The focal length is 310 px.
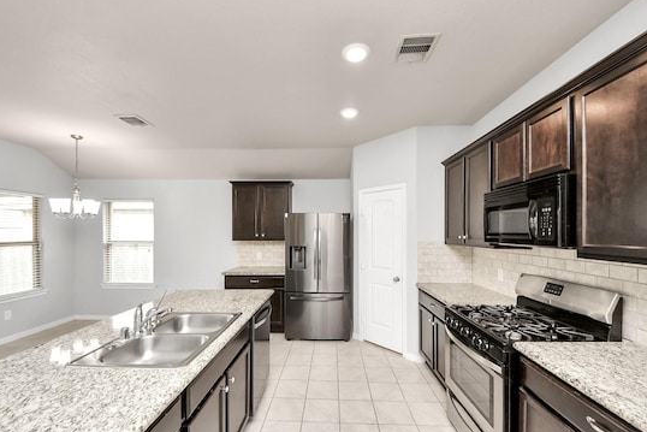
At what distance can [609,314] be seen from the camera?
169cm

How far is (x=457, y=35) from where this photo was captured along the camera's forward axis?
198 centimetres

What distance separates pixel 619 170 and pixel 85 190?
6798 mm

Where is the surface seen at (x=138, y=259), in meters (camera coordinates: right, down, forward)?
(-3.24, 0.77, 5.42)

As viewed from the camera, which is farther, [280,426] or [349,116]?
[349,116]

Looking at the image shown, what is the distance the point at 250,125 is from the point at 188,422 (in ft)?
9.88

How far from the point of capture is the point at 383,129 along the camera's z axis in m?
3.73

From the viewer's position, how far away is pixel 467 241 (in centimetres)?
292

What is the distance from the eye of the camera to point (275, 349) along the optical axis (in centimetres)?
392

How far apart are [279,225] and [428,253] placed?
245cm

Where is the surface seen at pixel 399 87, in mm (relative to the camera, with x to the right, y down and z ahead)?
(632, -1061, 2662)

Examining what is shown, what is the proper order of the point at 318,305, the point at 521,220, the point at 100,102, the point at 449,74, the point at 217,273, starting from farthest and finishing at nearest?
the point at 217,273 > the point at 318,305 > the point at 100,102 > the point at 449,74 > the point at 521,220

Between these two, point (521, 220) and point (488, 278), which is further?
point (488, 278)

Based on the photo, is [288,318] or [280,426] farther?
[288,318]

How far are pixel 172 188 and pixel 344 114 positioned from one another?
362cm

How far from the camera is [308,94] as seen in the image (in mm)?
2804

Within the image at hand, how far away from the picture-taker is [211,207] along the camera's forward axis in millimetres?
5444

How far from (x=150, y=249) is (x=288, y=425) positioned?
14.1ft

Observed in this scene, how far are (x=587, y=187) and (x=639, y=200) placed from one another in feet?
0.89

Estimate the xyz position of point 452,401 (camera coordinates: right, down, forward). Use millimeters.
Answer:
(970, 1395, 2288)

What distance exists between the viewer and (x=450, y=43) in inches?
81.3

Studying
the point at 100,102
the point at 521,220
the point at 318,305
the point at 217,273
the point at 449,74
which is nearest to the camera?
the point at 521,220

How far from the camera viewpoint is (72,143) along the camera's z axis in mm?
4286
